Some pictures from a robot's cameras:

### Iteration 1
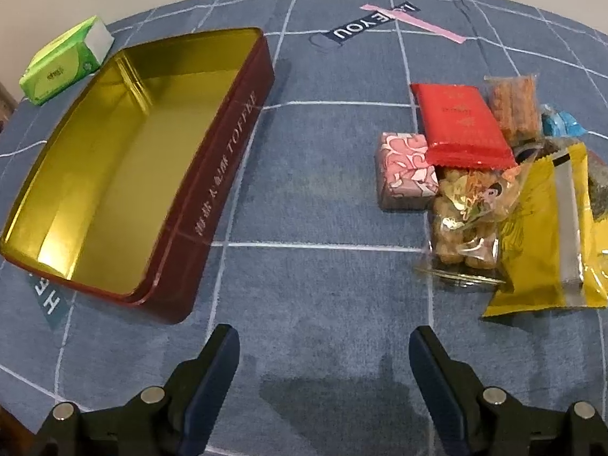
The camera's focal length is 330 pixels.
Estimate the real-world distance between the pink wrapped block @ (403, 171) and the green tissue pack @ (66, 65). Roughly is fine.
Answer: 18 inches.
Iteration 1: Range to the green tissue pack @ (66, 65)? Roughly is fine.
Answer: 12 inches.

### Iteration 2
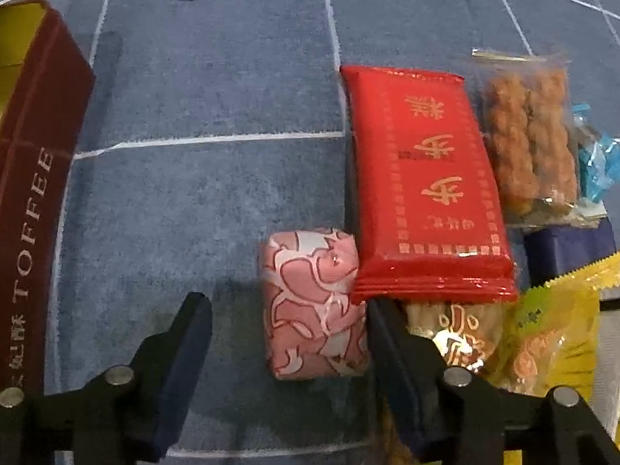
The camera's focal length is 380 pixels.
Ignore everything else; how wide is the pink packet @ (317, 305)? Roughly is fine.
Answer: 1 inch.

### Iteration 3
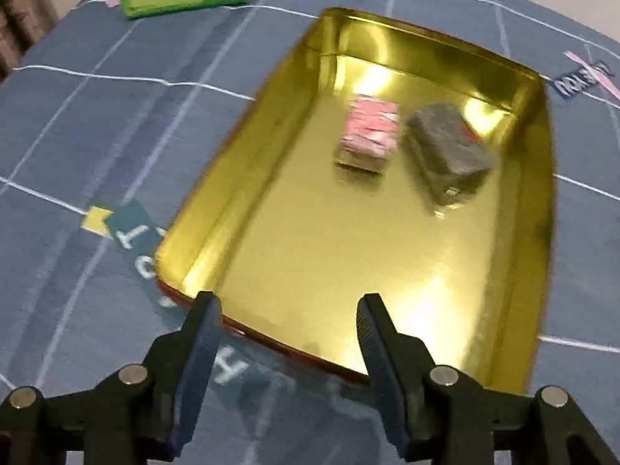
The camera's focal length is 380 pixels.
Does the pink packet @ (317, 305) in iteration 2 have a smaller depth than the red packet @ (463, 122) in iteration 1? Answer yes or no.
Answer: Yes.
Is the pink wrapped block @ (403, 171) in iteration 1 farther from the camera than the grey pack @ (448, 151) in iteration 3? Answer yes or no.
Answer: No.
